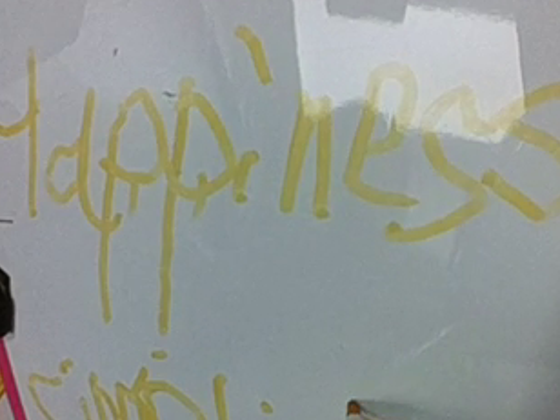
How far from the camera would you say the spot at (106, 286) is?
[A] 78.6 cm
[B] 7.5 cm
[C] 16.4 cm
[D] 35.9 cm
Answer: [C] 16.4 cm
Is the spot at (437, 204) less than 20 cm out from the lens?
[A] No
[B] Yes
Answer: [B] Yes
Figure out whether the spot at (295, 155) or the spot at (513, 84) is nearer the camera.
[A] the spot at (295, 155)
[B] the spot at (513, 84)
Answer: [B] the spot at (513, 84)
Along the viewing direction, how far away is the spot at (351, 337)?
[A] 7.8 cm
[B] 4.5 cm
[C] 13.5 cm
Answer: [C] 13.5 cm
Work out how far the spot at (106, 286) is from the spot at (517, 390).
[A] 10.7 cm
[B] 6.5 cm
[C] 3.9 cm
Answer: [A] 10.7 cm
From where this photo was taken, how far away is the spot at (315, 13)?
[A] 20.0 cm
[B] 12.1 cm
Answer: [B] 12.1 cm
